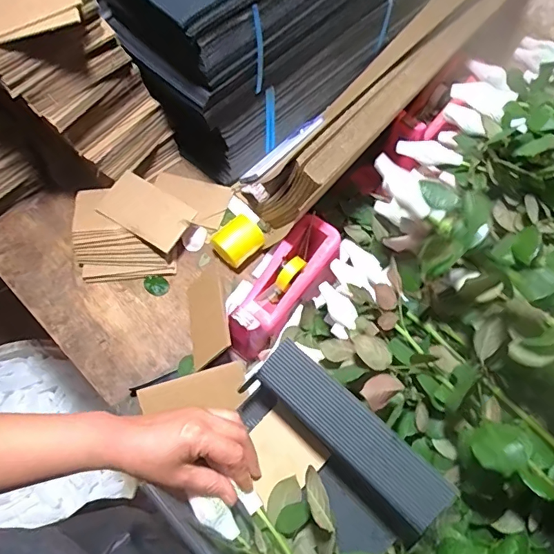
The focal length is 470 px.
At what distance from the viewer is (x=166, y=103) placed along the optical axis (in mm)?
747

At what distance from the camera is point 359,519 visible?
18.73 inches

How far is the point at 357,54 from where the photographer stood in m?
0.805

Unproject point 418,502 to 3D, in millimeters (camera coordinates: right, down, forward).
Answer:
(127, 203, 415)

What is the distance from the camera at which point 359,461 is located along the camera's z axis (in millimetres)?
441

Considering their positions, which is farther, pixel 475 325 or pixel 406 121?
pixel 406 121

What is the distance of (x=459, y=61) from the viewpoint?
0.753m

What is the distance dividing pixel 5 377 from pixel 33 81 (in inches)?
32.77

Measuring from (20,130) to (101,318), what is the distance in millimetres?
318

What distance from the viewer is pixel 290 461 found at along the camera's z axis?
50.1 cm

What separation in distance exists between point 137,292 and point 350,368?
36.6 cm

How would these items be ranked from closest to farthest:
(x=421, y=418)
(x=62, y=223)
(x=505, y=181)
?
(x=421, y=418), (x=505, y=181), (x=62, y=223)

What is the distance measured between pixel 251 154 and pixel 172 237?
19.3cm

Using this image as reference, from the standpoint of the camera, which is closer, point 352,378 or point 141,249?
point 352,378

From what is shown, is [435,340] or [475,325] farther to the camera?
[435,340]

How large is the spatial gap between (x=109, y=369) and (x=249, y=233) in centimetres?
28.7

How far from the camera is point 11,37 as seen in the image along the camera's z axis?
21.97 inches

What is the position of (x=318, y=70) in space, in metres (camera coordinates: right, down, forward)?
(0.067, -0.334, 0.761)

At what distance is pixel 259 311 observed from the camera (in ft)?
2.060

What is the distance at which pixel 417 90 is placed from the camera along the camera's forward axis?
644 millimetres

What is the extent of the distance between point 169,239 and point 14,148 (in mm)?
286

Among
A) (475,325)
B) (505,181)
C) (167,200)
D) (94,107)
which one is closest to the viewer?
(475,325)

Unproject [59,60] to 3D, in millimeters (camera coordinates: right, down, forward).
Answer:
(-279, -278, 608)
